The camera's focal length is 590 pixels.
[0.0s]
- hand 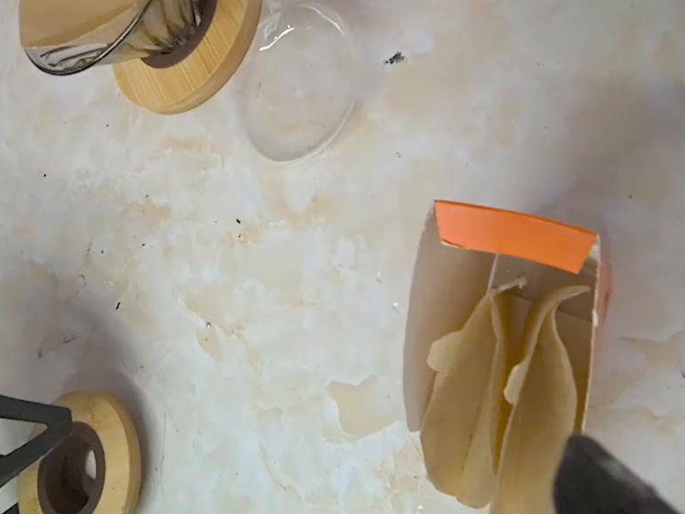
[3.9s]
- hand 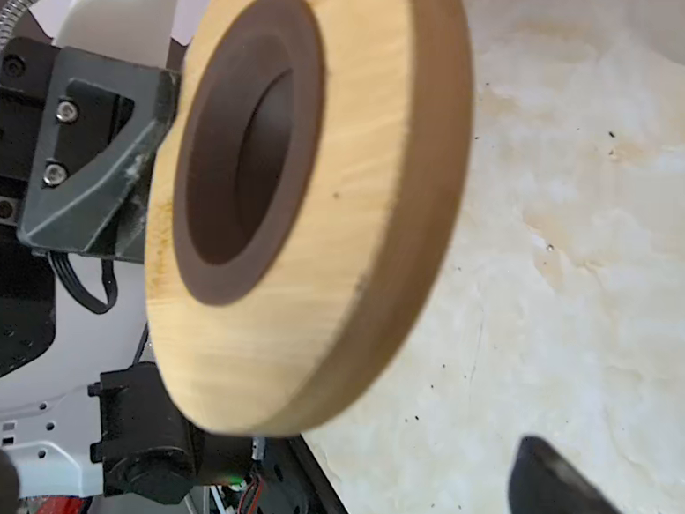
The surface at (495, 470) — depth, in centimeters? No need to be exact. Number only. 38
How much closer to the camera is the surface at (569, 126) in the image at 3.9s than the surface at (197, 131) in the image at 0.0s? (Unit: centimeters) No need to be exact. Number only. 7
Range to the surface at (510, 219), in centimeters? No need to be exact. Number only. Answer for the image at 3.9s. 39
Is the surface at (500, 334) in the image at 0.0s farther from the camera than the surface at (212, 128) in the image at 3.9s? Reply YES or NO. YES
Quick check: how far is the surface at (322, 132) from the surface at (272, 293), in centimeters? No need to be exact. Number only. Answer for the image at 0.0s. 10
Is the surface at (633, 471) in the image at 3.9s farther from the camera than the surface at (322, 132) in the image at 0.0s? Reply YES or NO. NO
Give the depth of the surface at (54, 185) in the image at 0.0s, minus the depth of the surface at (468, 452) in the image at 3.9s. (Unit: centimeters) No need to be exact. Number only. 11
